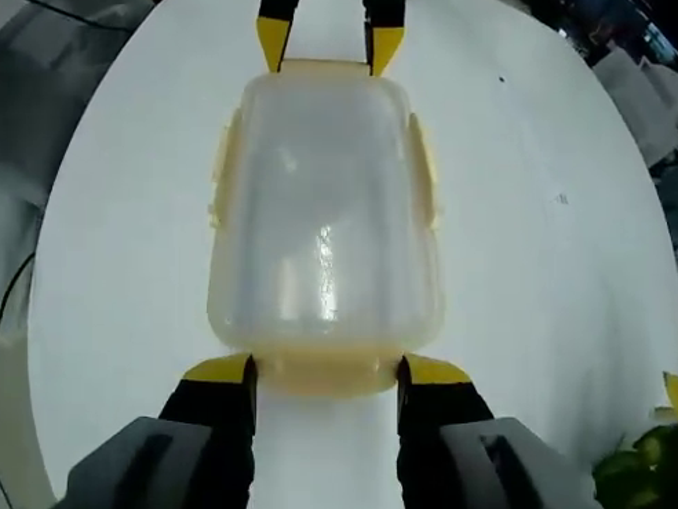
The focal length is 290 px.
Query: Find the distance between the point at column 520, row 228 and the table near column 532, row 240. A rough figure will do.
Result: 2 cm
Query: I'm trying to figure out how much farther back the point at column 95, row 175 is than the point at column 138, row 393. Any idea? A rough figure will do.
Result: 4 cm
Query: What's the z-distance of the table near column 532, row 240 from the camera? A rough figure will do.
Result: 26 cm
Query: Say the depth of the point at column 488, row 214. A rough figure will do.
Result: 26 cm
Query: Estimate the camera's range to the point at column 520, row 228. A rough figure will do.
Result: 27 cm
